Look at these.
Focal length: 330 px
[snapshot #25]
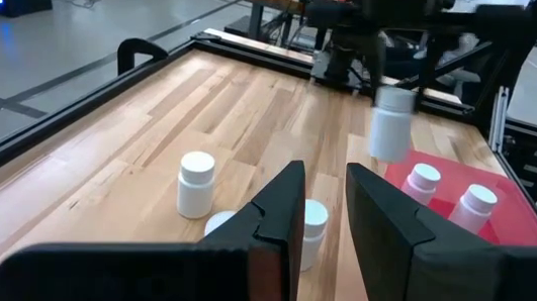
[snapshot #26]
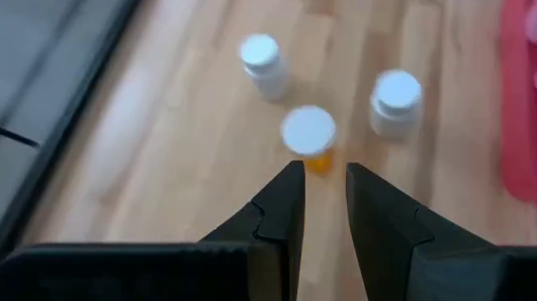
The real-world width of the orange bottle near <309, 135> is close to 4.4cm.
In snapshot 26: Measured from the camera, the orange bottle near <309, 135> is 27.2cm away.
